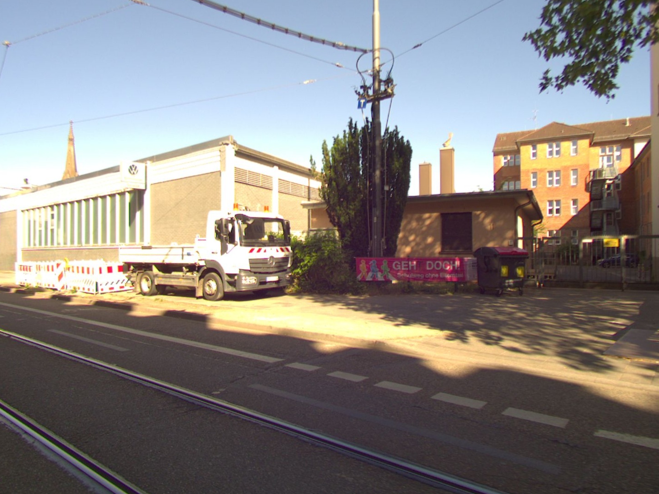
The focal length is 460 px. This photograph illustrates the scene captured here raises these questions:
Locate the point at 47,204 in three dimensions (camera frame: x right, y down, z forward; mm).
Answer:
(-18560, -2732, 29222)

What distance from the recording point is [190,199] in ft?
63.8

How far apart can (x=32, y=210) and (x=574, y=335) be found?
33.8 meters

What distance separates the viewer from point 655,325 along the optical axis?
940 centimetres

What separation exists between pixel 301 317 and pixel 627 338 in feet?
20.5

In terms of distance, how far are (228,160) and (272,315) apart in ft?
29.7

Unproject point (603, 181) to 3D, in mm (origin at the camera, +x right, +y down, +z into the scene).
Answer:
(37609, -8795, 65243)

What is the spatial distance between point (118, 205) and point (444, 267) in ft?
57.5

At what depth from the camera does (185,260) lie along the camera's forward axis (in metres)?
13.6

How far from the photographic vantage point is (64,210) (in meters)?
27.8

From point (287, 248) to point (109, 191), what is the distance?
14825 millimetres

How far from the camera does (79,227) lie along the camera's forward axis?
26394mm

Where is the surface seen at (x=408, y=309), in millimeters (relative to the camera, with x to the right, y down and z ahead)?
(1981, 1533, 11644)

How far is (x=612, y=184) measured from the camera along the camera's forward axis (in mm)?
71162

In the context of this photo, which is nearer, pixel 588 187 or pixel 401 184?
pixel 401 184

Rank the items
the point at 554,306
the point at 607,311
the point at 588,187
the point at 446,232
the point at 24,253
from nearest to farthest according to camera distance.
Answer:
the point at 607,311
the point at 554,306
the point at 446,232
the point at 24,253
the point at 588,187

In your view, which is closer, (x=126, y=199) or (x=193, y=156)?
(x=193, y=156)

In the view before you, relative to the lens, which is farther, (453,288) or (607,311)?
(453,288)

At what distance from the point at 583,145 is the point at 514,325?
68.7 metres

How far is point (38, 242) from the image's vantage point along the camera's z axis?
30.6m

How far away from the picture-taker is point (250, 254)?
12795 millimetres

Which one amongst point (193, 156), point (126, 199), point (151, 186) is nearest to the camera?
point (193, 156)

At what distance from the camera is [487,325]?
9.21 meters
